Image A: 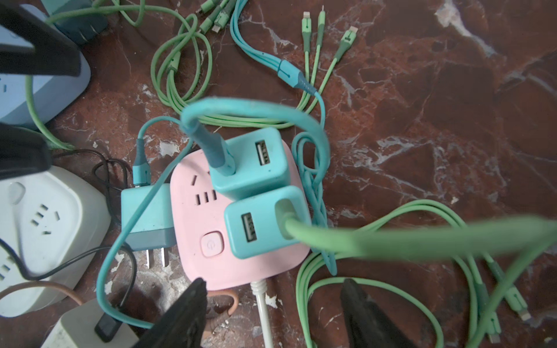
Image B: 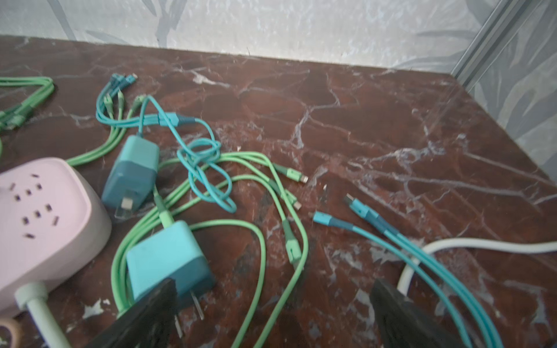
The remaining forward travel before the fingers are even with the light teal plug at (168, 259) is 2.8 centimeters.
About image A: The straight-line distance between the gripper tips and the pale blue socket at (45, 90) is 26.0 centimeters.
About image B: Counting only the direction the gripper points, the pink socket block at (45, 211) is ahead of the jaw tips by 5.1 centimeters.
